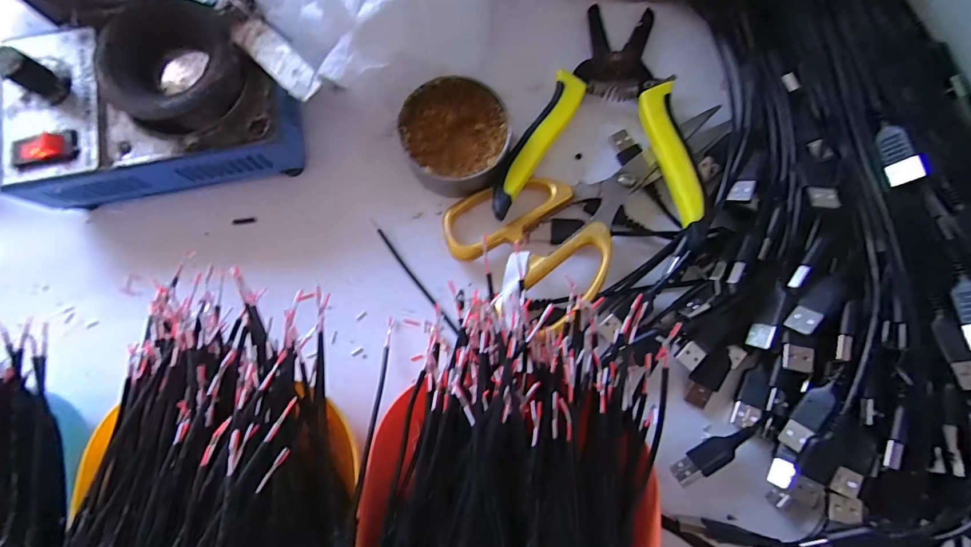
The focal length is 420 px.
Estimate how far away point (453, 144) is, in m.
0.24
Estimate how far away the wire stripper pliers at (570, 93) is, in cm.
24.7
